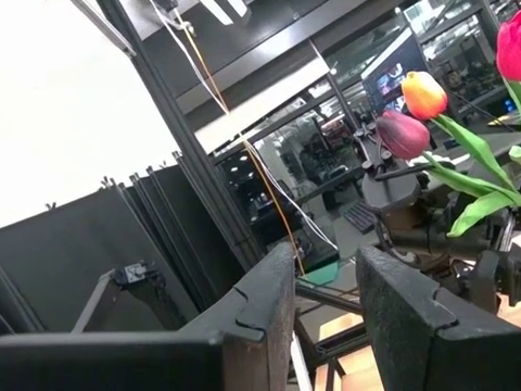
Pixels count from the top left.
Swinging the camera to the left, is the leaf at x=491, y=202 lost from view earlier or later than the middle of the current shot?
earlier

Compared with panning left, does panning the camera right carry more or less chance of the leaf blocking the middle of the view?
more

